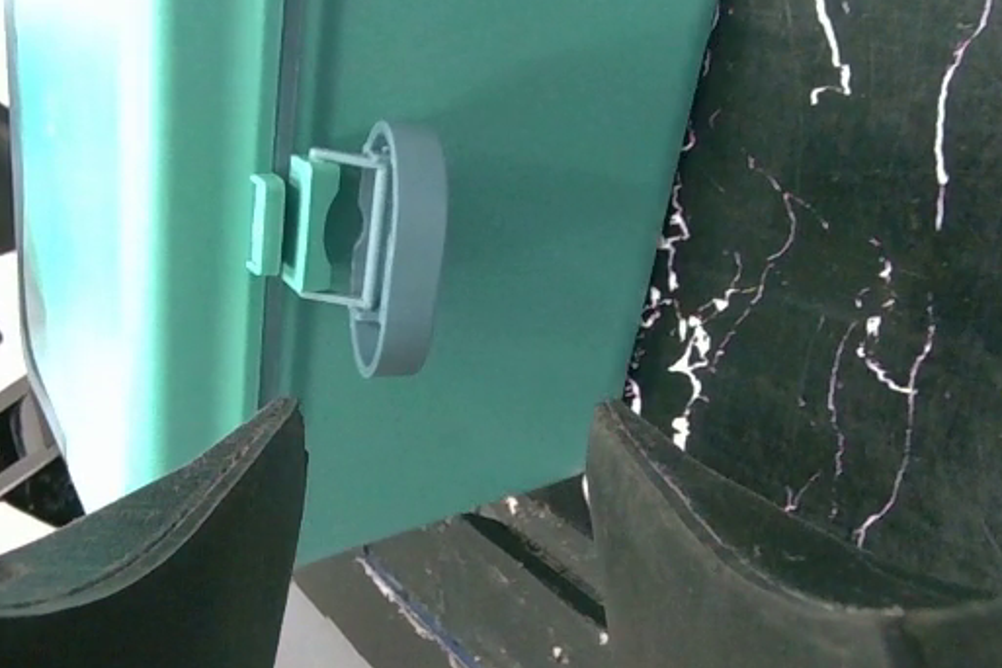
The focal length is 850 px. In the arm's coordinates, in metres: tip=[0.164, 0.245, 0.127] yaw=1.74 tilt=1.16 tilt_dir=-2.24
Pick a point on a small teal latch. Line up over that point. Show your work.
Small teal latch: pixel (393, 288)
Spot straight below the gripper: (826, 348)
Gap right in the image ≈ -0.017 m
Gap up in the image ≈ 0.020 m
Image right, in the arm's axes = (cos(yaw), sin(yaw)) = (cos(1.74), sin(1.74)) = (-0.168, 0.986)
Image up, in the arm's axes = (-sin(yaw), cos(yaw)) = (-0.986, -0.168)
Move = gap right × image right + gap up × image up = -0.017 × (-0.168, 0.986) + 0.020 × (-0.986, -0.168) = (-0.017, -0.020) m
New position = tip + move = (0.164, 0.245) + (-0.017, -0.020) = (0.147, 0.225) m
Distance to move = √((-0.017)² + (-0.020)²) = 0.026 m
Lined up before moving (within 0.02 m)? 0.026 ≥ 0.02, so no
